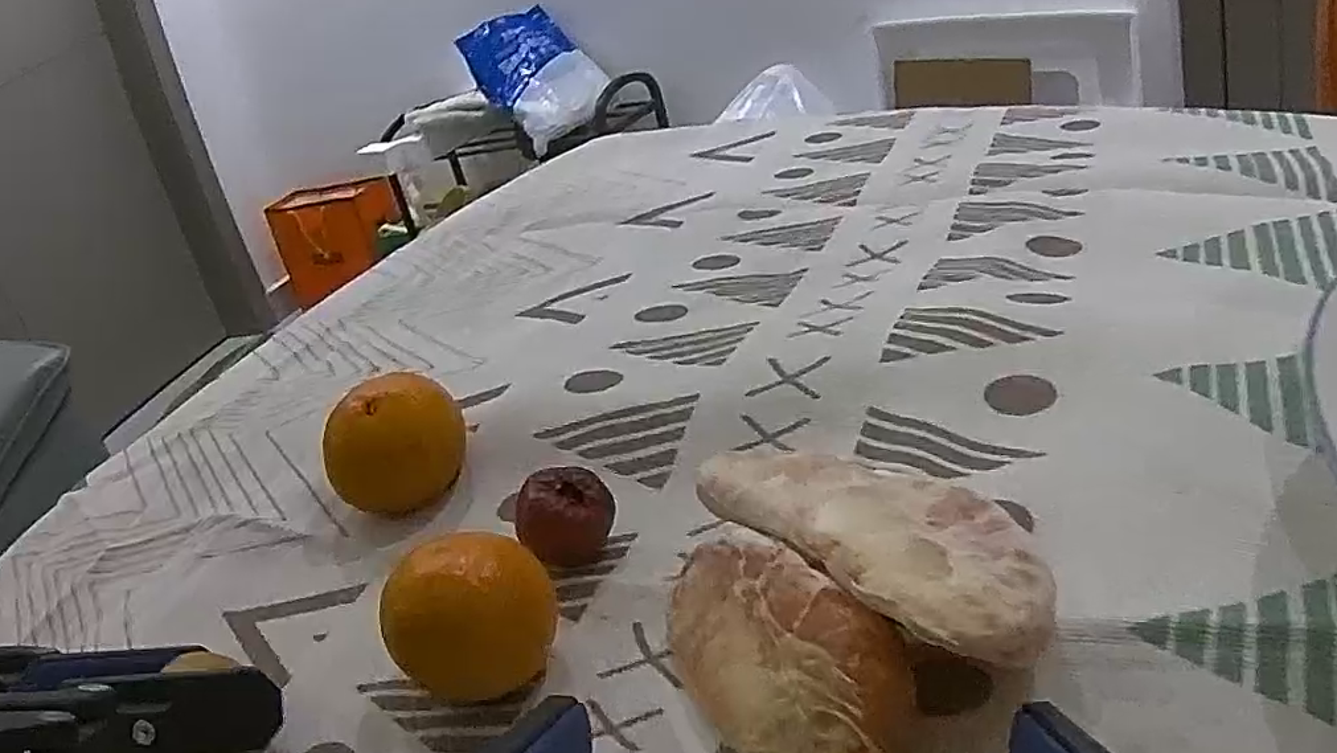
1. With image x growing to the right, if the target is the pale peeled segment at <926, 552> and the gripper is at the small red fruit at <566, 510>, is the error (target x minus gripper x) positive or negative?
positive
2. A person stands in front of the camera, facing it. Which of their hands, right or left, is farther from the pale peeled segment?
right
